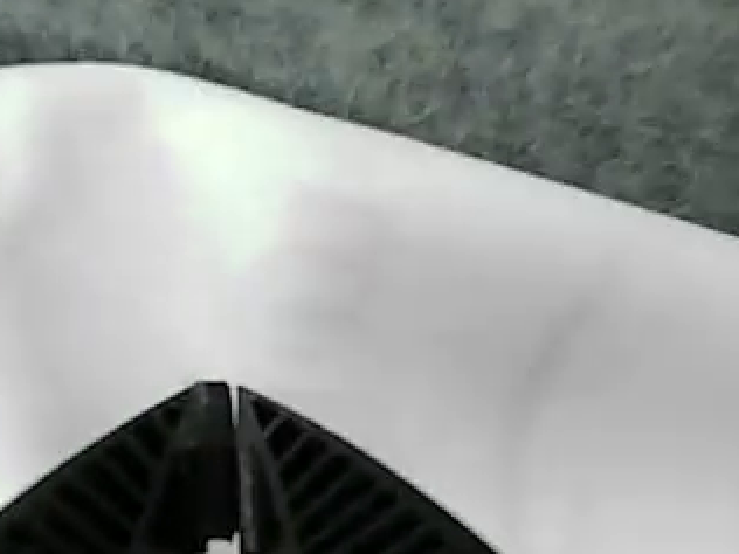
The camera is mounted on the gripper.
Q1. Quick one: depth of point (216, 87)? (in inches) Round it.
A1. about 5 inches

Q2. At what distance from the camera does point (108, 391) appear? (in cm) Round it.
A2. about 15 centimetres

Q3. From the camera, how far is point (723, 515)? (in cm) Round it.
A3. about 15 centimetres

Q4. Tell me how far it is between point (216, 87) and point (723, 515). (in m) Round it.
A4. about 0.09 metres

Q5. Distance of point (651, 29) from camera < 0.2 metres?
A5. yes

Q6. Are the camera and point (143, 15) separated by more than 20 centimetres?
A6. no

